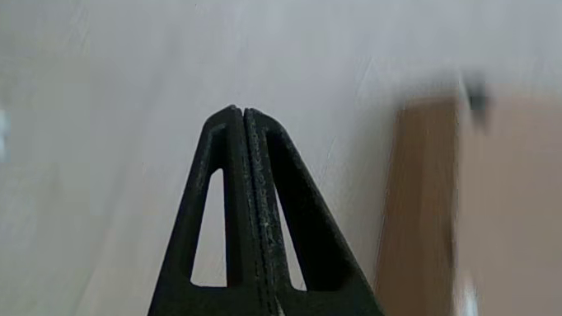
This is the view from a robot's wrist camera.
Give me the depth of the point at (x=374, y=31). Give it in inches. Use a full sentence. The depth of the point at (x=374, y=31) is 26.1 in.
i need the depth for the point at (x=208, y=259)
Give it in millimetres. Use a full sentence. The point at (x=208, y=259) lies at roughly 649 mm from the camera.
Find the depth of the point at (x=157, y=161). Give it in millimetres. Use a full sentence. From where the picture was taken, the point at (x=157, y=161) is about 620 mm away.
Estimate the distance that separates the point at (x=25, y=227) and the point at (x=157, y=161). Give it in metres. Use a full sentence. distance from the point at (x=25, y=227) to the point at (x=157, y=161) is roughly 0.173 m
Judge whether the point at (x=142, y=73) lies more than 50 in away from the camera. No.
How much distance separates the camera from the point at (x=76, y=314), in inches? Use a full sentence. The estimated depth of the point at (x=76, y=314) from the camera is 23.2 in.
